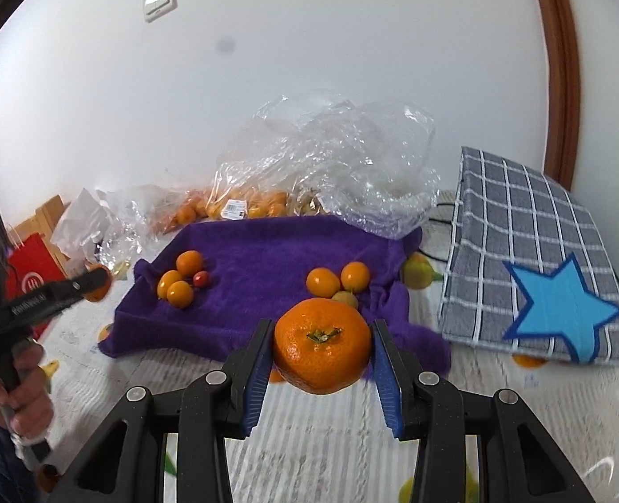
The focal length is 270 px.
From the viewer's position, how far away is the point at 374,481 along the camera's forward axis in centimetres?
13.6

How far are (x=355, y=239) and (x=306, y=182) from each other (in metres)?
0.14

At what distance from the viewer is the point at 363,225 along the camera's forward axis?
13.37 inches

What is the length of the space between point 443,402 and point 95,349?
39.8 cm

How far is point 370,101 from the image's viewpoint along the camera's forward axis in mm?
440

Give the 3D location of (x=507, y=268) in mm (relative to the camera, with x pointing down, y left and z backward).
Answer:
(18, -223, -249)

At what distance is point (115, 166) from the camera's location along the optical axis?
1.994ft

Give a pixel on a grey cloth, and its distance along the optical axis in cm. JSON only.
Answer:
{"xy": [530, 239], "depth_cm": 26.1}

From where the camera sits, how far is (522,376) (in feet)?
0.54

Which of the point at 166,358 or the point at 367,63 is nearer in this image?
the point at 166,358

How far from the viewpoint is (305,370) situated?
94 millimetres

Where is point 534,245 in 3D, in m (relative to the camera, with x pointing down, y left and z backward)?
(-0.009, -0.278, -0.254)

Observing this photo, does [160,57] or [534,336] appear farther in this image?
[160,57]

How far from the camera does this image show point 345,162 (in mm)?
392

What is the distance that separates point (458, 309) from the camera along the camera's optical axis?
0.22m

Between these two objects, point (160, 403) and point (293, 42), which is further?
point (293, 42)

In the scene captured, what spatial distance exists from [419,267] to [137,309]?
36.2cm

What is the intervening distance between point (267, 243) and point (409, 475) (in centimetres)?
34.2
